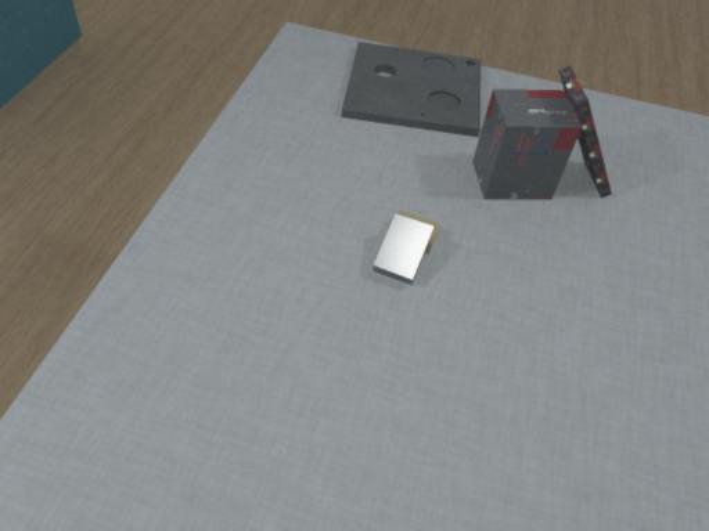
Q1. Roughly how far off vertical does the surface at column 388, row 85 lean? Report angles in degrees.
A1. 90 deg.

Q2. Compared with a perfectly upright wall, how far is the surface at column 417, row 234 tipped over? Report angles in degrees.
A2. 69 deg.

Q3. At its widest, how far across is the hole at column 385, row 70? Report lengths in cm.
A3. 4 cm.

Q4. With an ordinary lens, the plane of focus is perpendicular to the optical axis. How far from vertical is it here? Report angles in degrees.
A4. 49 deg.

